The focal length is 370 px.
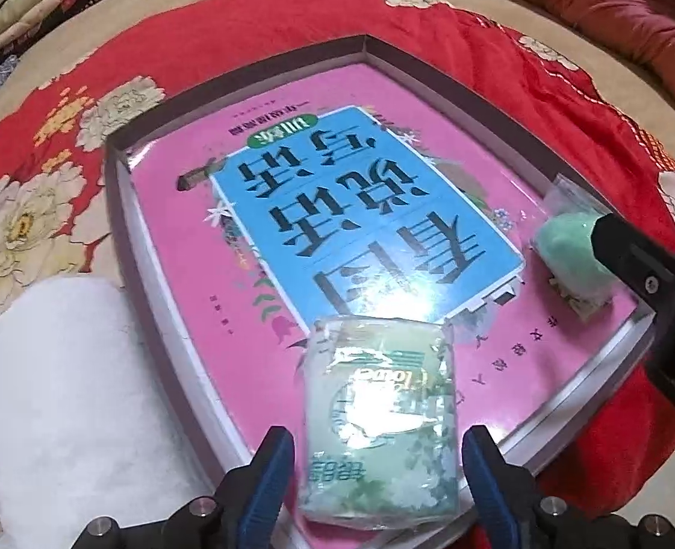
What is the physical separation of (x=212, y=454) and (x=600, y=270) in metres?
0.17

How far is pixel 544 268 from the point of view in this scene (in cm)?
17.3

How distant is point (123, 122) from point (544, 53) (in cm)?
44.0

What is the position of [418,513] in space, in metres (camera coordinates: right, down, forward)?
(0.024, 0.074, 0.097)

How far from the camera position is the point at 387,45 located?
25.9 cm

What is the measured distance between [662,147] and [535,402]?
29.9cm

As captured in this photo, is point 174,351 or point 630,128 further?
point 630,128

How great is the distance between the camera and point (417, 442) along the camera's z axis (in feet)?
0.36

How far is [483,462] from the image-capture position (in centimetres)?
8.4

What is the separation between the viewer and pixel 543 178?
19.5 cm

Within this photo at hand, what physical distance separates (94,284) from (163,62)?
1.211 ft

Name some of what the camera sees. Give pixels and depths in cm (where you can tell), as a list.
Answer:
- clear bag (569, 255)
- shallow box (241, 80): 25.8 cm
- white fluffy roll (66, 393): 9.1 cm
- green tissue pack (382, 423): 11.4 cm

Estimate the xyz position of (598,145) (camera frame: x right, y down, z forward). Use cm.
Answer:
(20.1, -11.4, 22.9)

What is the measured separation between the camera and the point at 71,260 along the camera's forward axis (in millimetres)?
203

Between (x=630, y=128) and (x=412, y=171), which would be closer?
(x=412, y=171)

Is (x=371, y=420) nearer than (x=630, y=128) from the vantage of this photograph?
Yes

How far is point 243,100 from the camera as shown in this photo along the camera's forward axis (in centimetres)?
26.4

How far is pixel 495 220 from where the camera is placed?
7.51 inches
